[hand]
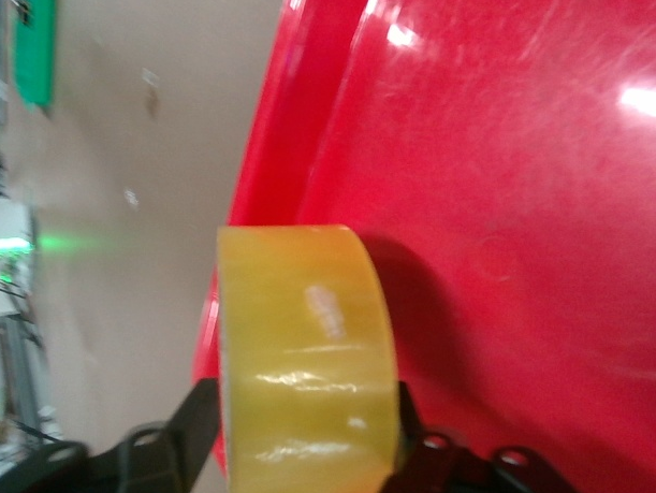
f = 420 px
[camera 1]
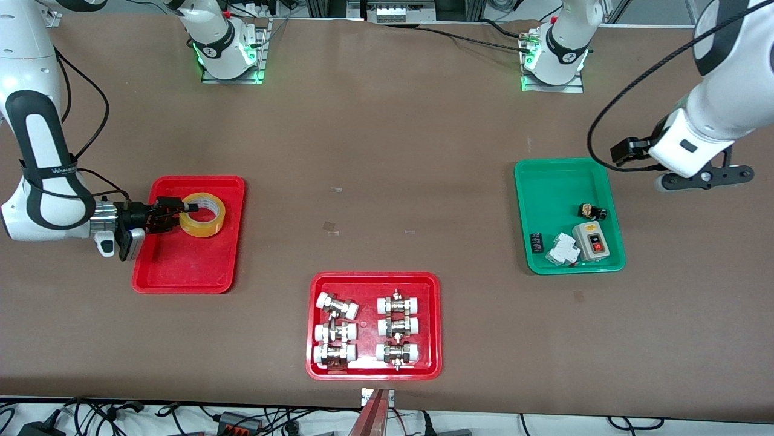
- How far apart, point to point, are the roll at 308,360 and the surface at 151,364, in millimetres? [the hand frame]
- approx. 368 millimeters
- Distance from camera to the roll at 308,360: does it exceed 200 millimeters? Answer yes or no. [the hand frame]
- no
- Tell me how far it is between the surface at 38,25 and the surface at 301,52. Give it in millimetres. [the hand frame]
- approx. 821 millimeters
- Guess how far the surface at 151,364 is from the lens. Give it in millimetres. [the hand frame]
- approx. 427 millimeters
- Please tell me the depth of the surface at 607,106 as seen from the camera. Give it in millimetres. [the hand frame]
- approx. 121 millimeters
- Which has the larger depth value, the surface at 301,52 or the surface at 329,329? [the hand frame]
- the surface at 301,52
